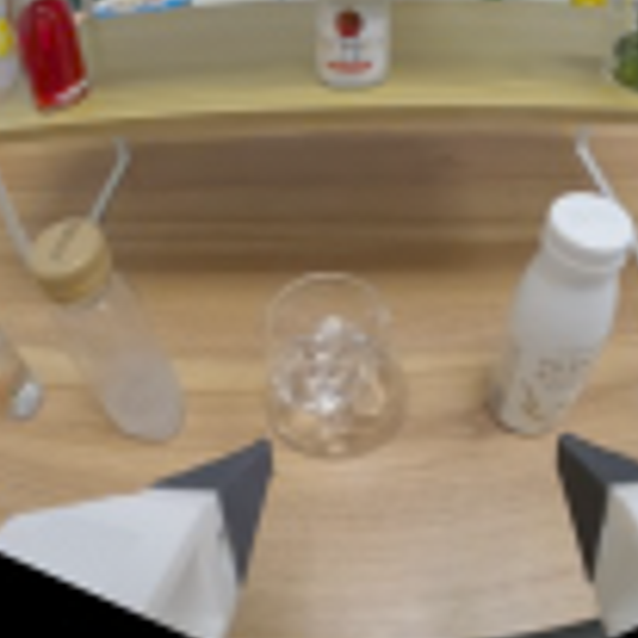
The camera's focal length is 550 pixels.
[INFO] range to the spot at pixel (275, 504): 0.296m.
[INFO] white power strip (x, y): No white power strip in view.
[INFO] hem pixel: Not found.
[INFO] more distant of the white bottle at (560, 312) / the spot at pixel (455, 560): The spot at pixel (455, 560).
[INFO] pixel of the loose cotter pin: Not visible.
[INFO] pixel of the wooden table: (424, 529)
